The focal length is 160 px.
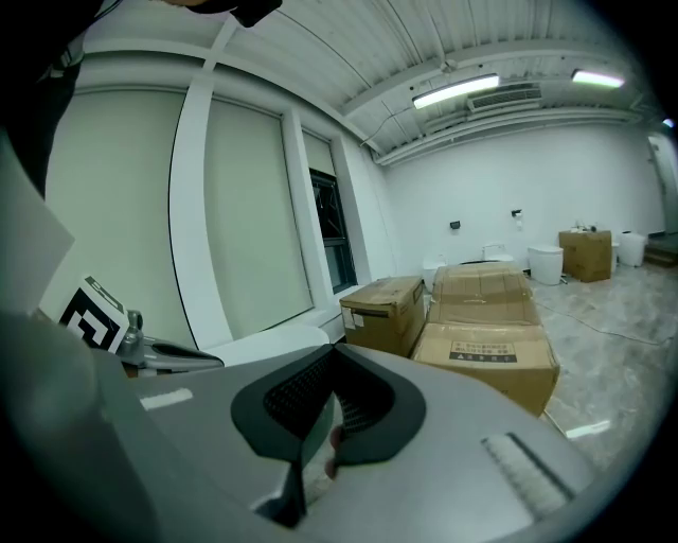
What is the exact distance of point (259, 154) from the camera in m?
1.12

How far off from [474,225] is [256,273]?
9.869ft

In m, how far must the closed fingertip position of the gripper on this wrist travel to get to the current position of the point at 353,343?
1.19

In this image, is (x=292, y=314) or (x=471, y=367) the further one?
(x=292, y=314)

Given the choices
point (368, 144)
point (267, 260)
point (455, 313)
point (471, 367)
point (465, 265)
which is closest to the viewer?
point (471, 367)

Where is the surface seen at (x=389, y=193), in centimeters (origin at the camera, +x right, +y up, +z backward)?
(97.8, 140.3, -275.8)

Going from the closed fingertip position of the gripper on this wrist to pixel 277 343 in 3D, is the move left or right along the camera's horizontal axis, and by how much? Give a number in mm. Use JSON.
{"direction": "left", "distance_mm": 344}

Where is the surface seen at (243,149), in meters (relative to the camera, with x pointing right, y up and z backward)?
(-0.759, 0.970, -1.011)

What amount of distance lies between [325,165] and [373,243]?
1155 millimetres

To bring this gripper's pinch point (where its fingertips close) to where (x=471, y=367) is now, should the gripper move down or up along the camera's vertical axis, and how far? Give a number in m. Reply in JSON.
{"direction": "down", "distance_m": 0.265}

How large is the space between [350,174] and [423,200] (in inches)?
57.93

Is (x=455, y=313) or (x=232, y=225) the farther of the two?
(x=232, y=225)

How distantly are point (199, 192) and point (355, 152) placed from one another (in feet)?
6.98

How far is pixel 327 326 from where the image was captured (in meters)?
1.35

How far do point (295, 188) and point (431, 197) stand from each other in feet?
7.56

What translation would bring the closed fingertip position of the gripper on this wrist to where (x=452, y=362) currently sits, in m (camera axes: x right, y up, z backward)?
(0.403, -0.266, -0.325)

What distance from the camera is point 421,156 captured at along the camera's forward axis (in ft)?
7.55

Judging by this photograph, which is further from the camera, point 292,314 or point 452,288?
point 292,314

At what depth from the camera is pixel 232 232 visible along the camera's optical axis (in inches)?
37.99

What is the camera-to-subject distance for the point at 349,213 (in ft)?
6.34

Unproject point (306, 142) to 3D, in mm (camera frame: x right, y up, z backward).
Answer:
(-354, 1477, -1582)

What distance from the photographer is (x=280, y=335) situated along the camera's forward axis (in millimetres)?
886

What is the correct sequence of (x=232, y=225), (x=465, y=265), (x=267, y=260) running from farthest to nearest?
(x=267, y=260), (x=232, y=225), (x=465, y=265)

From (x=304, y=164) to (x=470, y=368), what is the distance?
1.70m

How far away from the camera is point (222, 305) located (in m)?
0.88

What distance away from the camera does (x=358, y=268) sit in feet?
6.53

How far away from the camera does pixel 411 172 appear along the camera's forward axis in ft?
8.12
